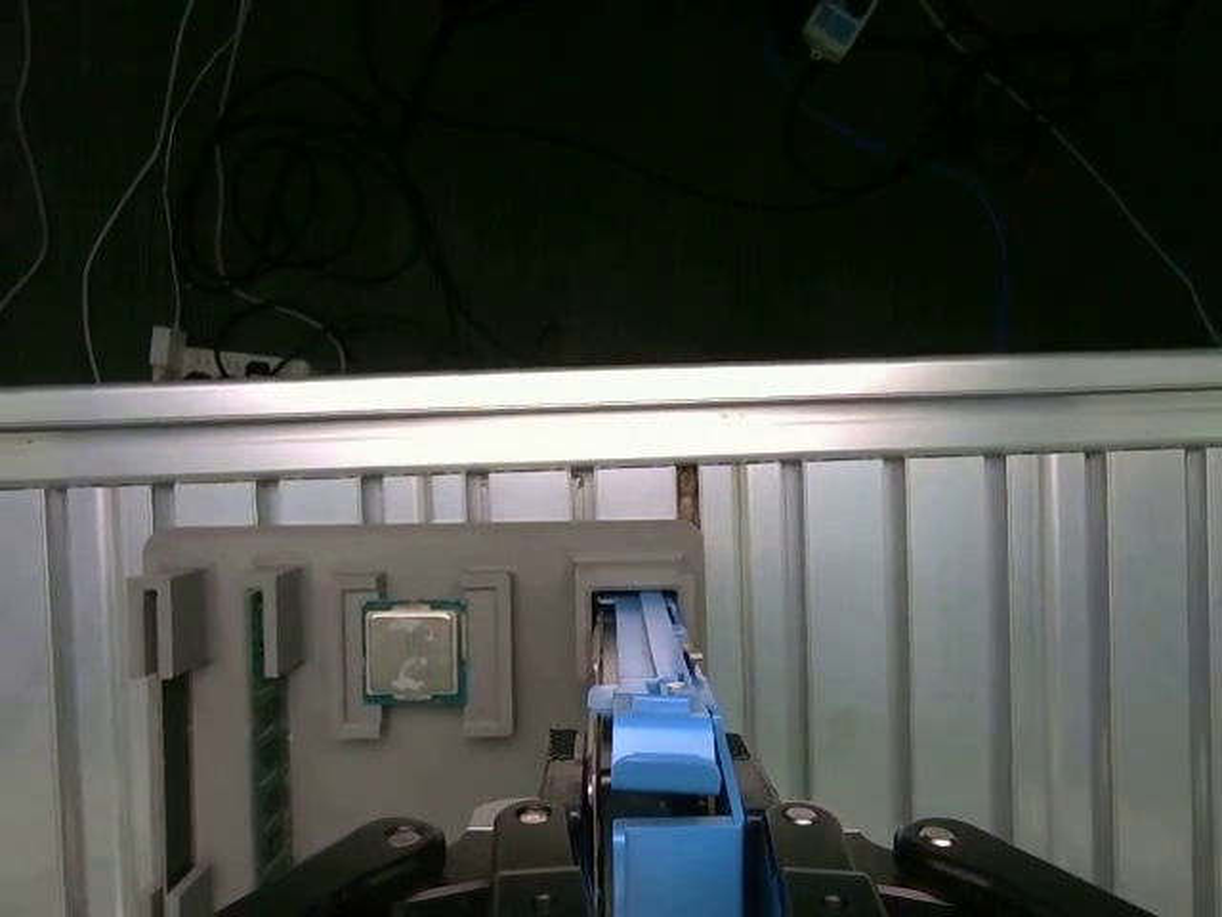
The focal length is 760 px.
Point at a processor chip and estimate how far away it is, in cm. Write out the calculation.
Position in the image: (413, 639)
Opposite edges: (413, 602), (413, 702)
Size in pixels = 702 - 602 = 100 px
True size ≈ 3.6 cm
Depth = focal length × true size / size in pixels = 760 × 3.6 / 100 = 27.4 cm
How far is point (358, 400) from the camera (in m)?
0.285
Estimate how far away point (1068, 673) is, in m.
0.294
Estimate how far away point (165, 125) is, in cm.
110.8
